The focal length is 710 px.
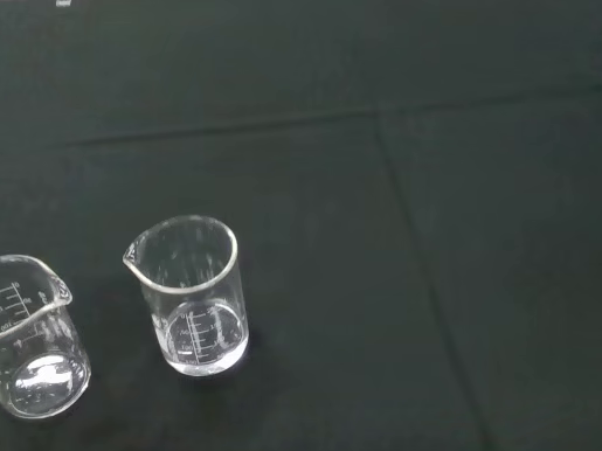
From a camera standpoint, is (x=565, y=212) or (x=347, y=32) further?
(x=347, y=32)

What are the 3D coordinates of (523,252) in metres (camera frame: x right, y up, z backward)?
(0.176, -0.022, -0.571)

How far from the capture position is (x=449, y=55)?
783 mm

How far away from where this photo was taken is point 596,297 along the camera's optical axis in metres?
0.54

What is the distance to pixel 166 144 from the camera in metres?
0.69

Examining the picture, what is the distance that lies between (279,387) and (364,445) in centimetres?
7.0

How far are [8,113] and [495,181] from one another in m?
0.49

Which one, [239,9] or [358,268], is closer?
[358,268]

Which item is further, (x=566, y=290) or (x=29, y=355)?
(x=566, y=290)

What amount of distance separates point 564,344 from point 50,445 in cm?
35.5

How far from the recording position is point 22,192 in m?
0.65

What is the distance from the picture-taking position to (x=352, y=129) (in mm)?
697

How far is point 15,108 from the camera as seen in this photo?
2.437 feet

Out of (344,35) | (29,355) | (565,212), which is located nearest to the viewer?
(29,355)

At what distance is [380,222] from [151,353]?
0.713ft

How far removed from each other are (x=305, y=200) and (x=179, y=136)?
0.16 metres

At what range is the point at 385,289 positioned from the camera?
549 millimetres

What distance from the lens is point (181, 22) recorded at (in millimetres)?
859

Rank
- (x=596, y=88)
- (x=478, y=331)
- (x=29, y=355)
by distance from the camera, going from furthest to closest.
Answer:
(x=596, y=88)
(x=478, y=331)
(x=29, y=355)

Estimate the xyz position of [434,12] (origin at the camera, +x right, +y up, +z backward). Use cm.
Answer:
(15.7, 25.2, -85.1)

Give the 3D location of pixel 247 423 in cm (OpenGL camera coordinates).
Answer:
(-3.5, -13.1, -47.0)

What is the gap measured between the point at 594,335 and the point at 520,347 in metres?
0.05

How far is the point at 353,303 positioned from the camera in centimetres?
53.9
